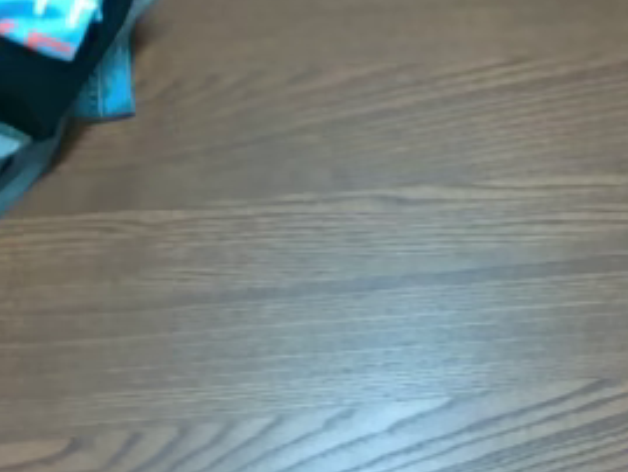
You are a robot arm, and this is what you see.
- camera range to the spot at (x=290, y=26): 65.4 cm
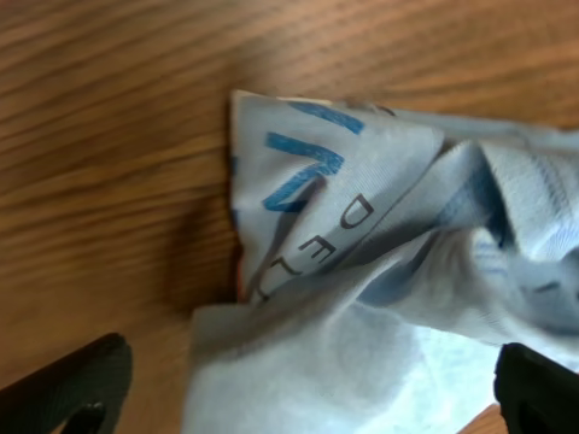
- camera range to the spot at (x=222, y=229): 17.9 cm
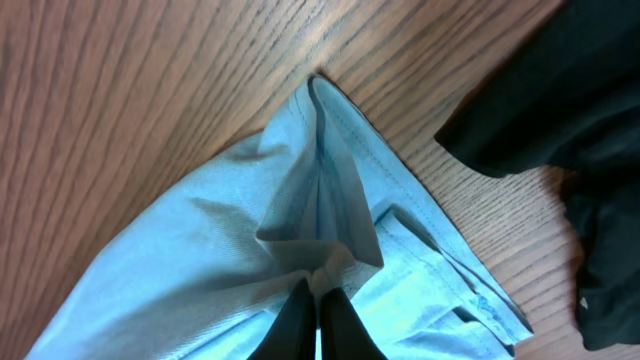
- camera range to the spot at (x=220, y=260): 20.3 cm
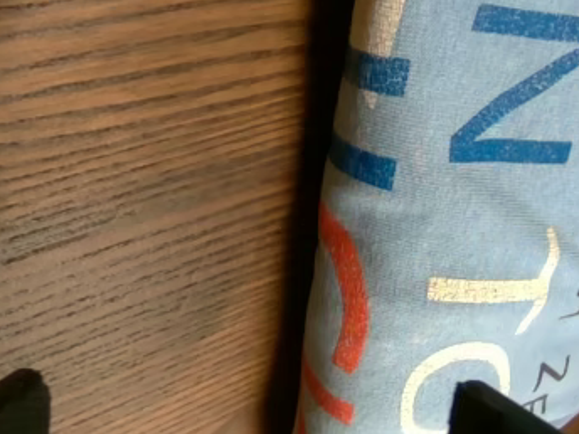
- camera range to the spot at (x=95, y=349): 13.4 cm
